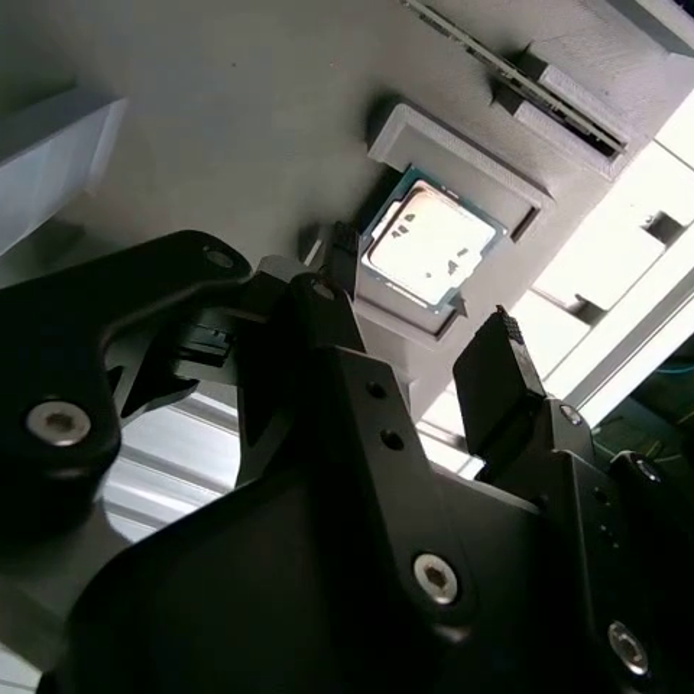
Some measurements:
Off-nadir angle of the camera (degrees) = 37
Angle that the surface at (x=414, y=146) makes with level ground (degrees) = 2
